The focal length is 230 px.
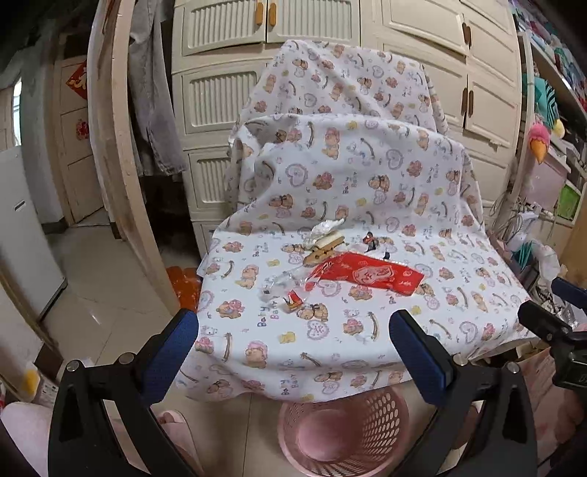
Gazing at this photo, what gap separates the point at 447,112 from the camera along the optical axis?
0.533 metres

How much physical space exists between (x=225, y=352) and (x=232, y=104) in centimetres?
58.7

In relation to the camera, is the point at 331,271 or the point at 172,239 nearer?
the point at 331,271

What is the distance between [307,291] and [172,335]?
0.212 m

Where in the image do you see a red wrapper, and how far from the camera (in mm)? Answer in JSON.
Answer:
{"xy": [371, 273], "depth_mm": 279}

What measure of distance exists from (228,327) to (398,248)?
30.6 cm

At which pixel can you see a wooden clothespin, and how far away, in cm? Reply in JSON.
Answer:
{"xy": [323, 250], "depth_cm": 33.0}

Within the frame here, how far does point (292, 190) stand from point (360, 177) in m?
0.115

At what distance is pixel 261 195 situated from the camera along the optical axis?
0.369 metres

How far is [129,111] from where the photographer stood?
0.444 m

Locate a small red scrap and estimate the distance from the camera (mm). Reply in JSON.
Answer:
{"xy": [294, 301], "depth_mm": 252}

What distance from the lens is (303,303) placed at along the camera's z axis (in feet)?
0.891

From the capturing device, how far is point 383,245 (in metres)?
0.378

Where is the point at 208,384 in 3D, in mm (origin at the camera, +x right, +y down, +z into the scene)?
(-115, 192, 251)

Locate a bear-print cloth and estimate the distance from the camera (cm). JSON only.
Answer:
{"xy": [330, 323], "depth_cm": 24.5}

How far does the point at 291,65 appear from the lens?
0.399 metres

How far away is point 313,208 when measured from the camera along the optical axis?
1.191 ft

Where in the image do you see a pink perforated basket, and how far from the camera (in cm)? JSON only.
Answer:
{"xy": [345, 429], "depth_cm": 42.3}

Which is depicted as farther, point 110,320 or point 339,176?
point 110,320

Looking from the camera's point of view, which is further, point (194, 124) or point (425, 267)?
point (194, 124)

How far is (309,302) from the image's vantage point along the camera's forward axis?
273 mm

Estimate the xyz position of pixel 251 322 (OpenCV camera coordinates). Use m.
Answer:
(-0.047, 0.089, 0.244)

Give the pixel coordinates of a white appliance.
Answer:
(22, 228)
